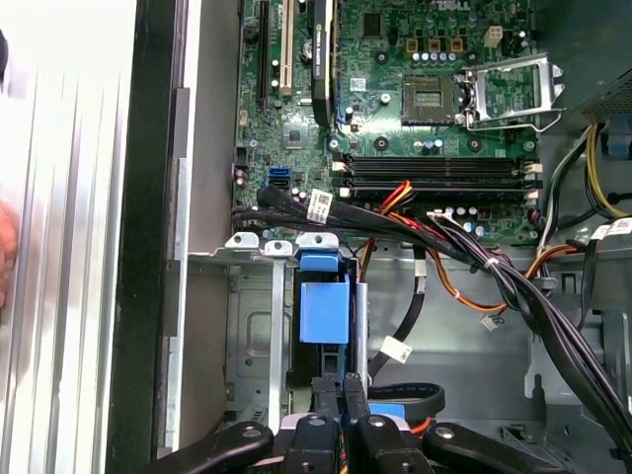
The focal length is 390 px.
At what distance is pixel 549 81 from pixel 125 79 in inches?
13.89

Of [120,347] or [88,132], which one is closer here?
[120,347]

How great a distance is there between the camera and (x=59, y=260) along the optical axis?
34.0 centimetres

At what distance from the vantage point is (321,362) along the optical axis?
172 millimetres

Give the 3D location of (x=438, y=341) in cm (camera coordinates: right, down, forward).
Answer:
(10.1, 8.1, 31.6)

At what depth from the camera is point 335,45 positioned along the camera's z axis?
0.25 meters

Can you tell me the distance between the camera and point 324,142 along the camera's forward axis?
0.32m

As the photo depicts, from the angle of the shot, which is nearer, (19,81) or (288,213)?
(288,213)

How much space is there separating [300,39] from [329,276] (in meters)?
0.24

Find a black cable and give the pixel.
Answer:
(410, 394)

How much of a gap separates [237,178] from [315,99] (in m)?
0.09

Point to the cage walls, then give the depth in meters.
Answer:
[252,327], 0.319 meters

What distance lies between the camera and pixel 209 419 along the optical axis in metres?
0.26

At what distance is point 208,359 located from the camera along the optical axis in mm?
268

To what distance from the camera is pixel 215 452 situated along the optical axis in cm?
9.6

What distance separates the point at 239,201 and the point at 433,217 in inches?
5.92

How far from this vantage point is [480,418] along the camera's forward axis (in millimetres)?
310

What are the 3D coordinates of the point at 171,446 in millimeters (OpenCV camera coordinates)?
(-58, 84, 158)

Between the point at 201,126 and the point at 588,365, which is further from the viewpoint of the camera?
the point at 201,126
